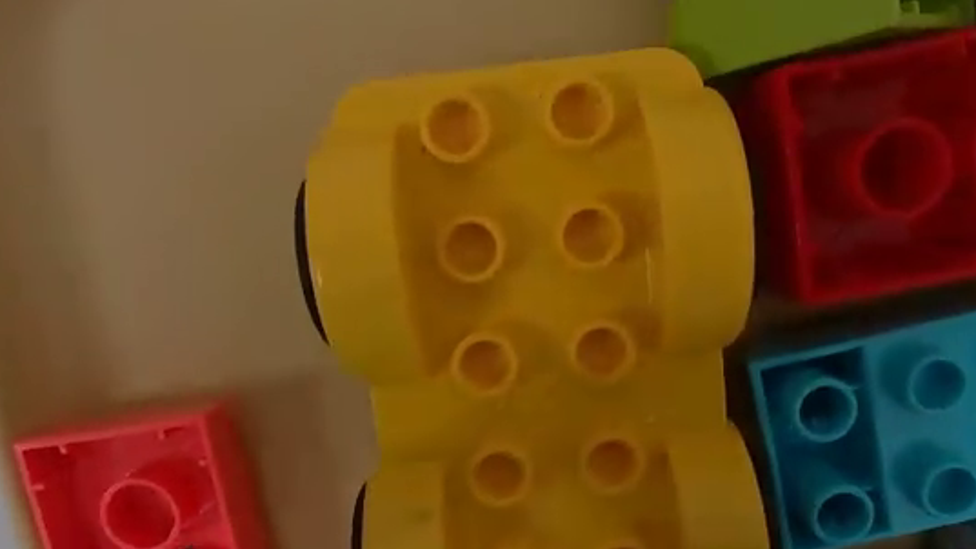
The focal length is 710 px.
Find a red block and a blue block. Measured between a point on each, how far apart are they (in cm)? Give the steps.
Red block: at (918, 162), depth ≈ 9.7 cm
Blue block: at (938, 422), depth ≈ 10.5 cm
Offset in the image plane ≈ 3.7 cm
Depth offset = 10.5 − 9.7 = 0.8 cm
Straight-line distance = √(offset in the image plane² + depth offset²) = √(3.7² + 0.8²) = 3.8 cm
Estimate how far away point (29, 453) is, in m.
0.111
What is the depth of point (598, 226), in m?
0.095
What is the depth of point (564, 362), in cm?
9.9
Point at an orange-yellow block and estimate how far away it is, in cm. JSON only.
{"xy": [531, 235], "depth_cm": 9.6}
